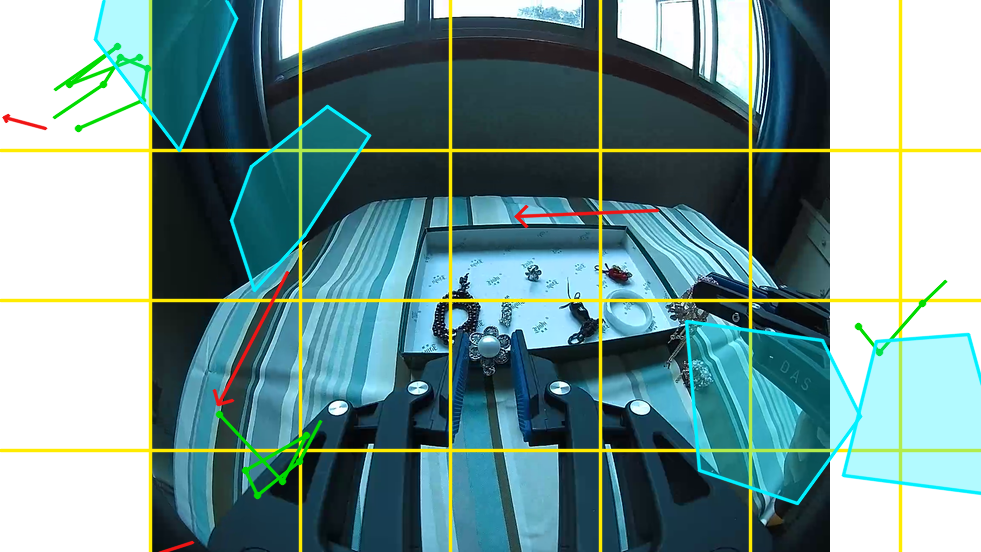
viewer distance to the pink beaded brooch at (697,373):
211 mm.
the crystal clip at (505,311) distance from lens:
289 mm.
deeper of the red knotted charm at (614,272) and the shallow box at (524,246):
The shallow box.
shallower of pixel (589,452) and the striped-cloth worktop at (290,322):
Pixel (589,452).
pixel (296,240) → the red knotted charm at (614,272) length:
900 mm.
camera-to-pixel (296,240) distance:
691 mm.
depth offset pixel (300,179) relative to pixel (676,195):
-170 mm.
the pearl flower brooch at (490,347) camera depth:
118 mm.
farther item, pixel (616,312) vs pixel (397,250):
Pixel (397,250).
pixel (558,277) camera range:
345 mm.
